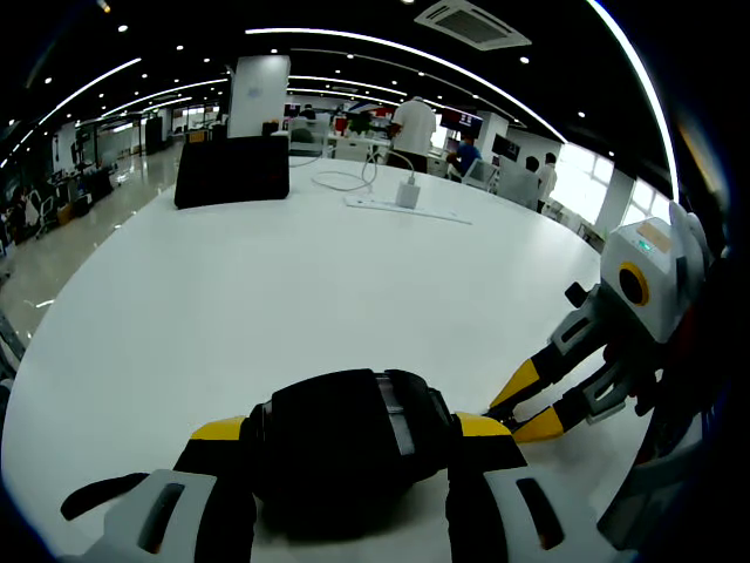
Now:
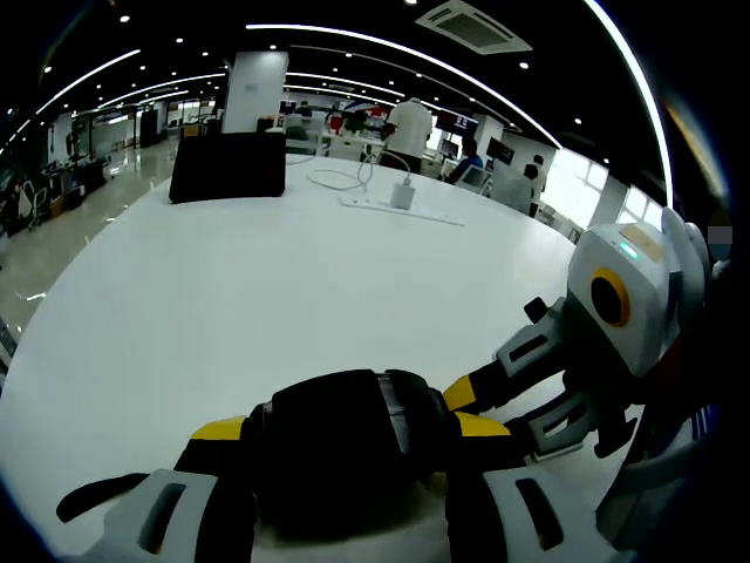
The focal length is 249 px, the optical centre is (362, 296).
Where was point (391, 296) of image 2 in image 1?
[397, 295]
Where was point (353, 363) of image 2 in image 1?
[353, 362]
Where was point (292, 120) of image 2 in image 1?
[297, 123]
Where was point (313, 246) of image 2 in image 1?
[318, 247]
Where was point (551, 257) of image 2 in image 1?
[560, 252]
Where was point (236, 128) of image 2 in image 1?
[241, 132]
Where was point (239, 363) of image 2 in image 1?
[243, 364]
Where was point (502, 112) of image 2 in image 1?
[506, 108]
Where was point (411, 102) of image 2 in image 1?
[415, 101]
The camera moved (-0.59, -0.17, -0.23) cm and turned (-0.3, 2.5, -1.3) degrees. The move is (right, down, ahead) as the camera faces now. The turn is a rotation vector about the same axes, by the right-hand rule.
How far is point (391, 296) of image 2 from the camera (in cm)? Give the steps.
Same point in image 1: (397, 295)
Lens distortion: small
Without the rotation = (397, 295) rotated by (0.3, -2.5, 1.3) degrees = (386, 294)
Disparity in x = 386 - 391 = -5 px, too small to triangulate
Estimated depth ~ 25.3 cm
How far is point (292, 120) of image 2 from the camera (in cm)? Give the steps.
Same point in image 1: (297, 123)
Lens distortion: too large to triangulate
Estimated depth ~ 229.0 cm
